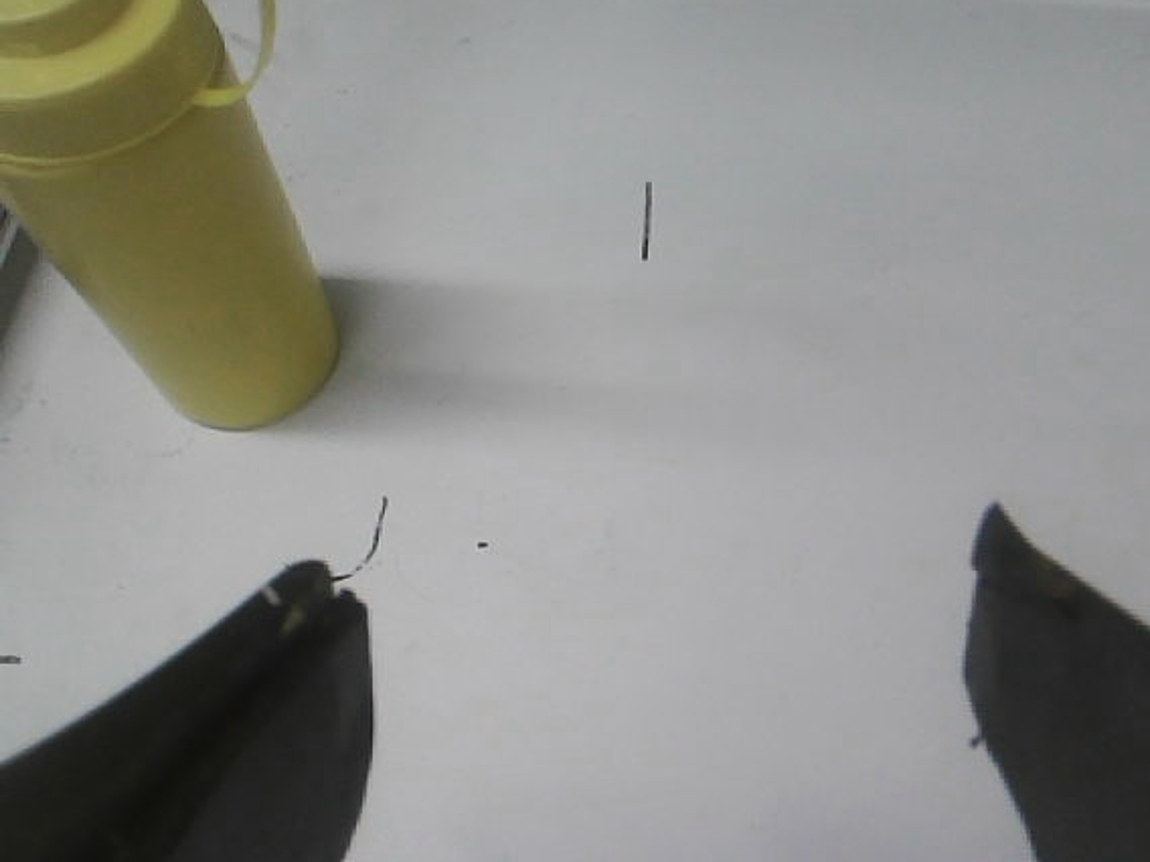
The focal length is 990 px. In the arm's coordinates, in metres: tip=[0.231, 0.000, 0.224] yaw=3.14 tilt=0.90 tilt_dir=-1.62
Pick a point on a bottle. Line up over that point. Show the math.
Bottle: at (142, 185)
Where the gripper would land: (631, 823)
Offset right in the image ~ -0.114 m
Offset up in the image ~ 0.122 m
Image right, in the arm's axes = (cos(yaw), sin(yaw)) = (cos(3.14), sin(3.14)) = (-1.000, 0.002)
Image up, in the arm's axes = (-sin(yaw), cos(yaw)) = (-0.002, -1.000)
Move = offset right * image right + offset up * image up = -0.114 * (-1.000, 0.002) + 0.122 * (-0.002, -1.000) = (0.114, -0.122) m
Goal = tip + move = (0.231, 0.000) + (0.114, -0.122) = (0.345, -0.122) m
Distance to move = sqrt(0.114**2 + (-0.122)**2) = 0.167 m
Lined up already (within 0.02 m)? 0.167 >= 0.02, so no
